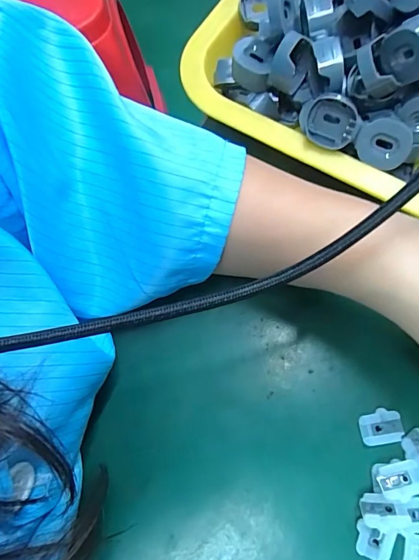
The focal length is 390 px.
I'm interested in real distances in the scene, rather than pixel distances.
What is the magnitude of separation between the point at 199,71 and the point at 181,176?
0.11 m

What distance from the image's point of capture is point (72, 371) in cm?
17.2

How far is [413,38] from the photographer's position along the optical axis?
18.4 centimetres

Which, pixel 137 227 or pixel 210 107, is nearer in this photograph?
pixel 137 227

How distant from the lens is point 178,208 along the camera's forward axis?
18.2cm

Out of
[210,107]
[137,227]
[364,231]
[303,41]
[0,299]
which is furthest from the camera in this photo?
[210,107]

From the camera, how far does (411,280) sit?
148mm

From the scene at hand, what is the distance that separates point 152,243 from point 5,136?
0.07m

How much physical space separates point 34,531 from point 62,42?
0.22 meters

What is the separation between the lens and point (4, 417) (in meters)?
0.15

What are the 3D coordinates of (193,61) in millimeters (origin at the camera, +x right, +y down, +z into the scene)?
(-9, -135, 253)

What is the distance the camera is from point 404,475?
0.599ft

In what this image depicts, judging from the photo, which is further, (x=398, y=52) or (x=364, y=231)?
(x=398, y=52)

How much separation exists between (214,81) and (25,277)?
16.8cm

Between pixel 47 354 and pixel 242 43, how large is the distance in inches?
7.94

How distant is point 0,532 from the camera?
0.521 feet

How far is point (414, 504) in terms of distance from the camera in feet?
0.60

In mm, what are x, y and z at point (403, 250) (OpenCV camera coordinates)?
(78, -12, 153)

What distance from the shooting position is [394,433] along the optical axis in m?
0.19

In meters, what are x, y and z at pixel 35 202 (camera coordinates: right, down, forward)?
(-0.076, -0.034, 0.181)

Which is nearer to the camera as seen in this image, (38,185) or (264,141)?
(38,185)

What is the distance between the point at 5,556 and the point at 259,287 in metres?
0.15

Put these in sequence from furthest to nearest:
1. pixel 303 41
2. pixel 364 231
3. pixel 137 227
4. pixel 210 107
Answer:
pixel 210 107 → pixel 303 41 → pixel 137 227 → pixel 364 231
